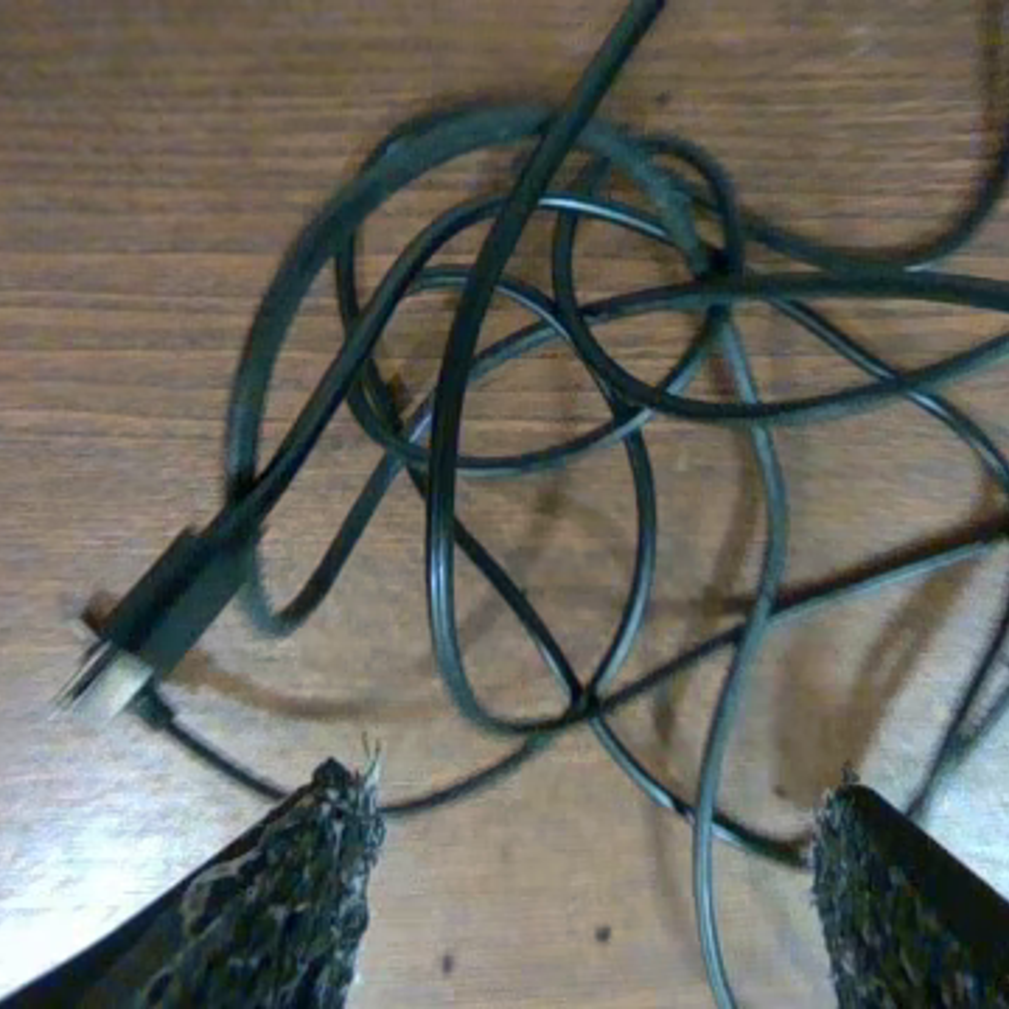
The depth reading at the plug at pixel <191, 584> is 19 cm.
